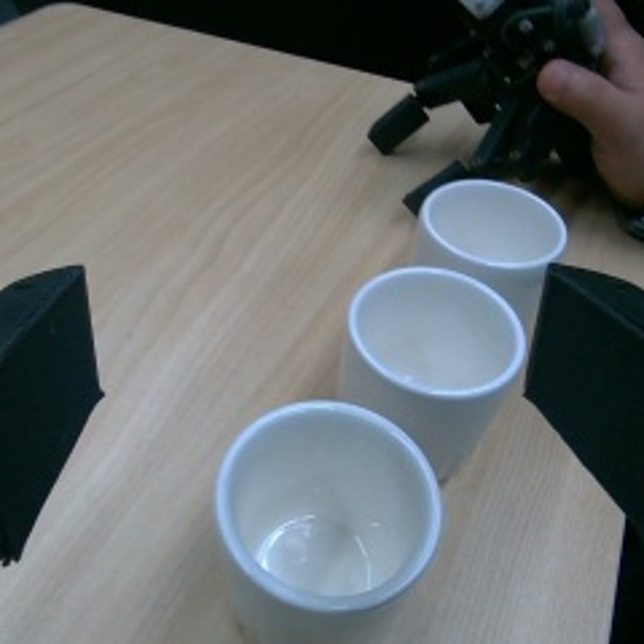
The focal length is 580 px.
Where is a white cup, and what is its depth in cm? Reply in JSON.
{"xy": [328, 495], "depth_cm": 21.0}
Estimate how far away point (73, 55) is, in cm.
51.9
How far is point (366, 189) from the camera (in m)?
0.39
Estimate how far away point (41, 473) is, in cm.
8.3
